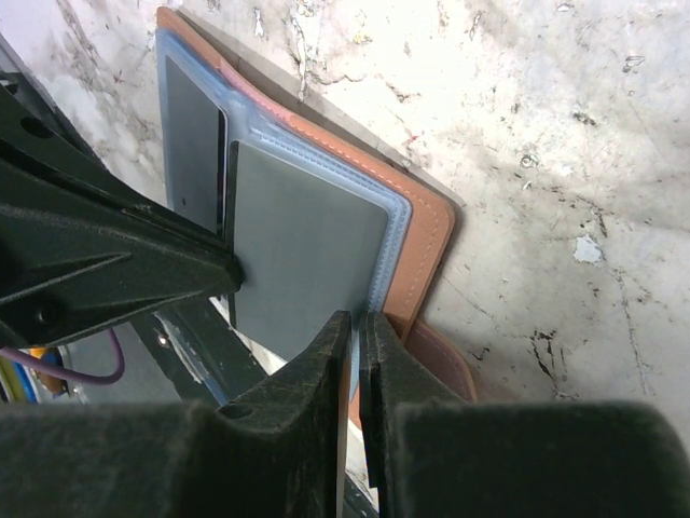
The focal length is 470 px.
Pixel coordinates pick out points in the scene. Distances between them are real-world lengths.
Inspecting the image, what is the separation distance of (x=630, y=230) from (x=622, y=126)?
0.02 metres

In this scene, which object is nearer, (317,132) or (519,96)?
(519,96)

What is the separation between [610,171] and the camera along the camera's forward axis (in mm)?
88

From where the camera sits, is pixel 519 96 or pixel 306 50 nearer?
pixel 519 96

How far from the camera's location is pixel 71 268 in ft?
0.53

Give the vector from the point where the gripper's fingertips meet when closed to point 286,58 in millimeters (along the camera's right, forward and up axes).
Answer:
(-24, 3, 84)

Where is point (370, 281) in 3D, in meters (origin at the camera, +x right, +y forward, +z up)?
(0.008, 0.140, -0.007)

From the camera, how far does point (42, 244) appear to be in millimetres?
157

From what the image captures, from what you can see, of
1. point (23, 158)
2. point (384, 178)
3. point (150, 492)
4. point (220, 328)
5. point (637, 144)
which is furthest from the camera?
point (220, 328)

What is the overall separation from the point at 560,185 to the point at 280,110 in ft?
0.28

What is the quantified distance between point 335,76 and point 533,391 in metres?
0.10

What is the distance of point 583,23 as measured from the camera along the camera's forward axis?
0.276ft

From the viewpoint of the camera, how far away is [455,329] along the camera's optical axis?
13.1 cm

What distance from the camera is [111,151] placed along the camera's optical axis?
0.31 m

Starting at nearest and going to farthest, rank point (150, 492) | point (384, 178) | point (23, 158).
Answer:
1. point (150, 492)
2. point (384, 178)
3. point (23, 158)

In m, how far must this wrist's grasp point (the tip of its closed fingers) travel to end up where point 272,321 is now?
0.04

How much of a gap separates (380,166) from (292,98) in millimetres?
48

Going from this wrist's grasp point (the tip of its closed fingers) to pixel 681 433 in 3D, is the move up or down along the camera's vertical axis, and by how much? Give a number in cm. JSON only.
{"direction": "down", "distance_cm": 1.7}

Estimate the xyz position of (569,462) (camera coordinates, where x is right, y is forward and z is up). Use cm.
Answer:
(1.5, 3.0, -1.4)

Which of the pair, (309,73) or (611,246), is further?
(309,73)

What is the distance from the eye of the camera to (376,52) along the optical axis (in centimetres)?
12.3

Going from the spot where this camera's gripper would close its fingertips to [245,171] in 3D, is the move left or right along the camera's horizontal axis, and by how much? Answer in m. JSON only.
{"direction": "left", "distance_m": 0.038}

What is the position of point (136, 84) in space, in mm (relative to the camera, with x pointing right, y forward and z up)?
(-106, 247, 89)

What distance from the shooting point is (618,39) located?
8.0 centimetres

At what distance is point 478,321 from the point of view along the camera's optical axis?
0.12 metres

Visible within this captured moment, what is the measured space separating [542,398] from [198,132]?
5.85 inches

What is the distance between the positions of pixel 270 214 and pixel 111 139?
0.20 metres
